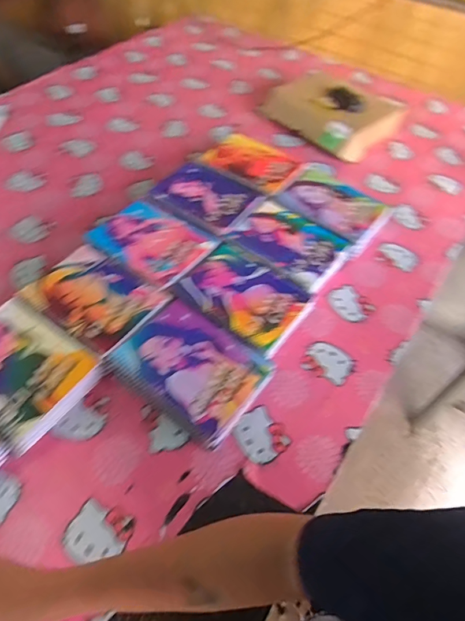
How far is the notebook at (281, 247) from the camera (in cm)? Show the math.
Edge pixels: (247, 215), (335, 271)
Physical size: about 19.8 cm
Size in the image = sqrt((335 - 247)^2 + (271 - 215)^2) = 104 px
Focal length: about 430 px
Depth = focal length * physical size / size in the image = 430 * 19.8 / 104 = 81.9 cm
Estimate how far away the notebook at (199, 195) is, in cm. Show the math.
Edge pixels: (149, 193), (262, 198)
Physical size: about 23.4 cm
Size in the image = sqrt((262 - 149)^2 + (198 - 193)^2) = 113 px
Depth = focal length * physical size / size in the image = 430 * 23.4 / 113 = 89.0 cm
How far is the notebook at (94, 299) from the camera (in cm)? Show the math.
Edge pixels: (18, 292), (171, 298)
Physical size: about 25.3 cm
Size in the image = sqrt((171 - 18)^2 + (298 - 292)^2) = 153 px
Depth = focal length * physical size / size in the image = 430 * 25.3 / 153 = 71.1 cm
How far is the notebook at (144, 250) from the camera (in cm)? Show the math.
Edge pixels: (84, 237), (218, 242)
Physical size: about 25.0 cm
Size in the image = sqrt((218 - 84)^2 + (242 - 237)^2) = 134 px
Depth = focal length * physical size / size in the image = 430 * 25.0 / 134 = 80.2 cm
